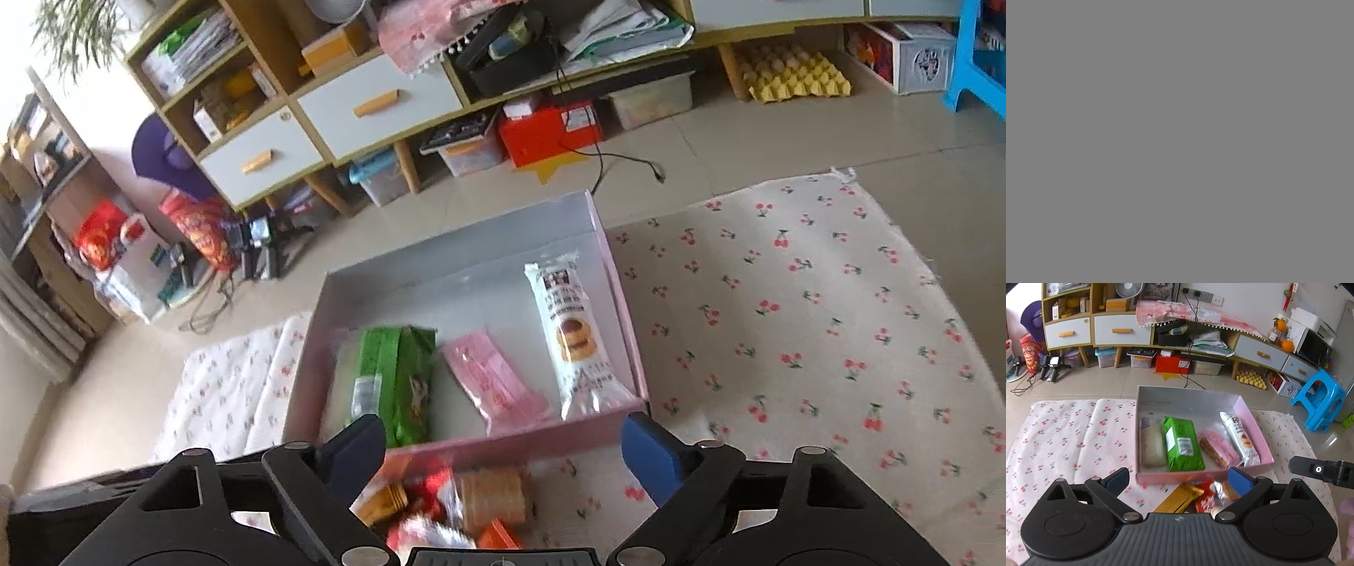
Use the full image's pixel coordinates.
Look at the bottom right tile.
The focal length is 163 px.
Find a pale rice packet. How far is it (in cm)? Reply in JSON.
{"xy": [1151, 444], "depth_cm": 27.0}
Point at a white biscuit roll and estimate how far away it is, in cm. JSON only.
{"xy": [1240, 434], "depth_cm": 31.7}
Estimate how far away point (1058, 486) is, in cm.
7.3
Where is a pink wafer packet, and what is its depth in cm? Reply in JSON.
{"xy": [1218, 447], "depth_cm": 28.3}
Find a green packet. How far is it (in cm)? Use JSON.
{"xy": [1182, 444], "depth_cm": 24.7}
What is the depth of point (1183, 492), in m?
0.231
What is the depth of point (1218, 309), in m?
0.944
